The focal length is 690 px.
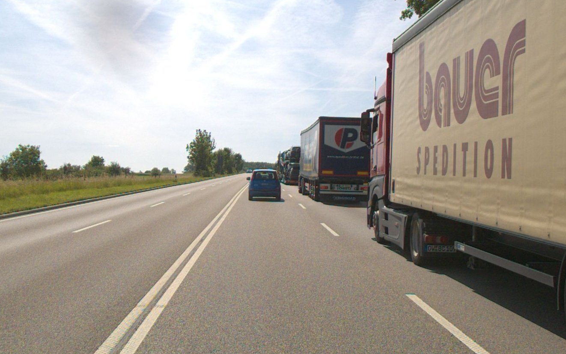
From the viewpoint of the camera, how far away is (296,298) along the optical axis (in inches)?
334

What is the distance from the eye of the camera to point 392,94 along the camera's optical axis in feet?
46.3

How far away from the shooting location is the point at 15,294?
27.5 ft

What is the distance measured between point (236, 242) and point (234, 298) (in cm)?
645

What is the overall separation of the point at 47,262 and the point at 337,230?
8745mm

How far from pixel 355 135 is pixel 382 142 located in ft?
59.6

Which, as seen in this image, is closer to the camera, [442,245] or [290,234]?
[442,245]

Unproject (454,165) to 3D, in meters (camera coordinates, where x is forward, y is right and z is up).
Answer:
(9.83, 2.39, 0.15)

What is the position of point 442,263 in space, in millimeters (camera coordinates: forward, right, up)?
(11180, 2521, -1310)

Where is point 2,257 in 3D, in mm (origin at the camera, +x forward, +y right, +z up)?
(11752, -4868, -1335)

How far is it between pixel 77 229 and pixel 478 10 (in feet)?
39.2

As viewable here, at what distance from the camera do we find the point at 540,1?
7023mm

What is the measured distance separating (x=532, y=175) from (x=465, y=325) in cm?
160

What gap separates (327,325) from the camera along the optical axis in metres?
7.02

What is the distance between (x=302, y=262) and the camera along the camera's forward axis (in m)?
11.8

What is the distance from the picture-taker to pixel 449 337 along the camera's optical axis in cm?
686

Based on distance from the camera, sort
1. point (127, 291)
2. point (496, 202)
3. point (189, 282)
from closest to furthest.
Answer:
point (496, 202), point (127, 291), point (189, 282)

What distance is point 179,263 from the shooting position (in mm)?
11360

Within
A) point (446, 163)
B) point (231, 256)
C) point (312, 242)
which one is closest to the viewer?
point (446, 163)

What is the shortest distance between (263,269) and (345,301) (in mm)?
2715

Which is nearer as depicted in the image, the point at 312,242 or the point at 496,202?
the point at 496,202

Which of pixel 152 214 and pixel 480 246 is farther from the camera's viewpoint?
pixel 152 214

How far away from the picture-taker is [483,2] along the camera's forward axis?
8628mm
